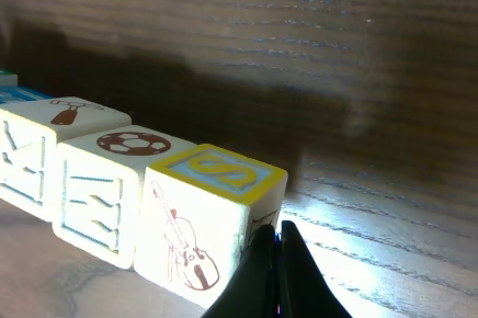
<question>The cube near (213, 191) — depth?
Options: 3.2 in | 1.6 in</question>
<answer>3.2 in</answer>
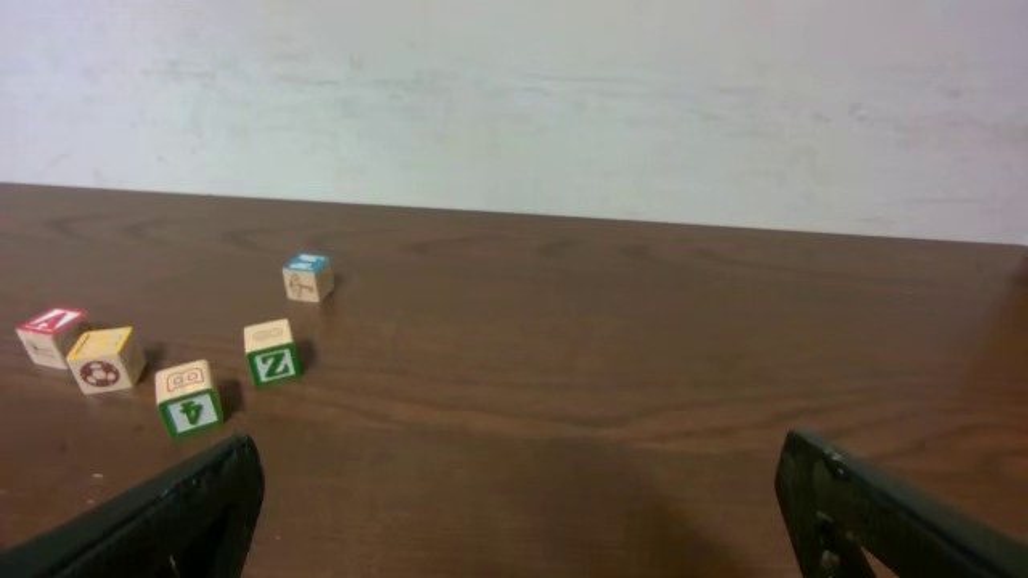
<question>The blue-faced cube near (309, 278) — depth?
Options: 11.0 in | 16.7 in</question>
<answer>16.7 in</answer>
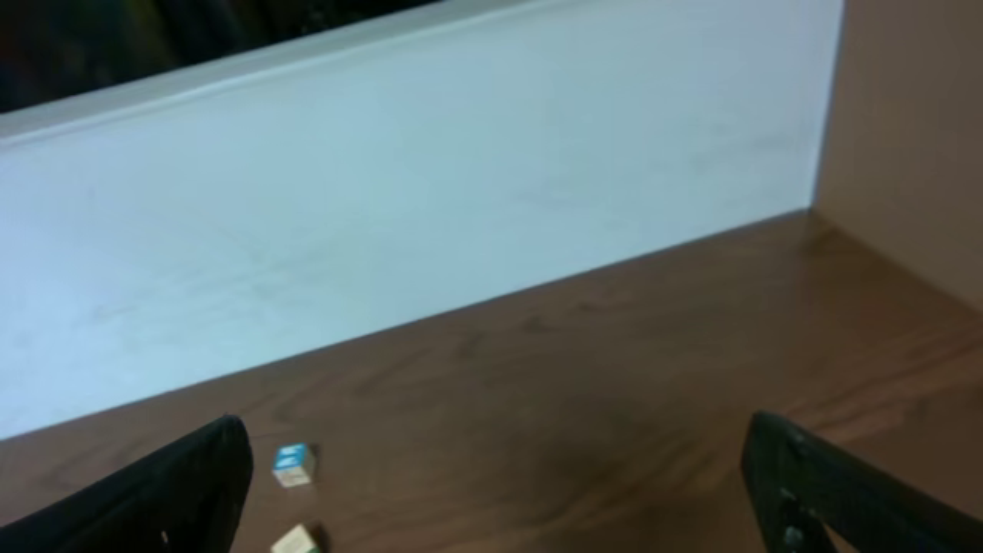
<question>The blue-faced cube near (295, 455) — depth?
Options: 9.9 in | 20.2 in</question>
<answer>20.2 in</answer>
